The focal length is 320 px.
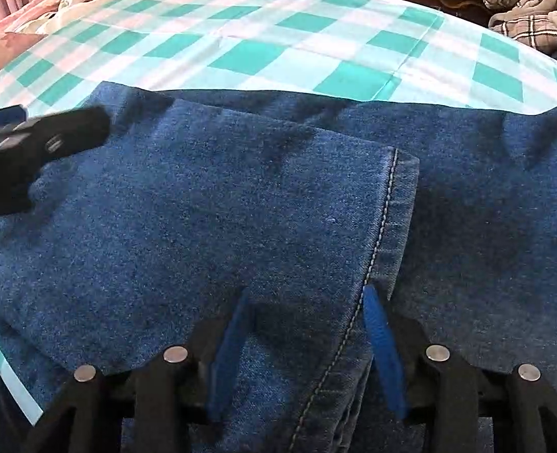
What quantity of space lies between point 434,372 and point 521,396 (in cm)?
2.5

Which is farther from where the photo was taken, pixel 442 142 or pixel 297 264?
pixel 442 142

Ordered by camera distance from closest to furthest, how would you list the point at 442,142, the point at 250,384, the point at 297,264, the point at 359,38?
the point at 250,384 < the point at 297,264 < the point at 442,142 < the point at 359,38

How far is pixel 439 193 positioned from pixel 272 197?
86mm

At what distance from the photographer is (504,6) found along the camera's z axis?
52.1cm

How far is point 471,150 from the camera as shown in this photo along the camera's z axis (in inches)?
6.18

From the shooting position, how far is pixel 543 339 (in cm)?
10.1

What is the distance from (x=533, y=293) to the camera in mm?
114

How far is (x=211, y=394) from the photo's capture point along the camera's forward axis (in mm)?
67

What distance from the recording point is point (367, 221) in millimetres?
140

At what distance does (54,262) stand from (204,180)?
10.5cm

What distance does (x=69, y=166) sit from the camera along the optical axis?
19.4 centimetres

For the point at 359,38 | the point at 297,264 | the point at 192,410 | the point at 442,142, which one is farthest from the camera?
the point at 359,38

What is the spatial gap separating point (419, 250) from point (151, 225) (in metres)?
0.134

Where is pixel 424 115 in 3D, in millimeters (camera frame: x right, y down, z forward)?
(90, -70, 173)

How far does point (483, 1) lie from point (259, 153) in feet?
3.037

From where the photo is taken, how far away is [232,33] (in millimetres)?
311

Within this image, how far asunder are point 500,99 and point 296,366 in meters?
0.276

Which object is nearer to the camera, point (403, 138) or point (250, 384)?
point (250, 384)

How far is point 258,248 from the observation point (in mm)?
142

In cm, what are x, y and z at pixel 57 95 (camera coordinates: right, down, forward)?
(-27.4, -15.5, 29.2)

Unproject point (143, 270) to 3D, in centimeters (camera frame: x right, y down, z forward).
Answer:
(-6.6, 2.1, 14.3)
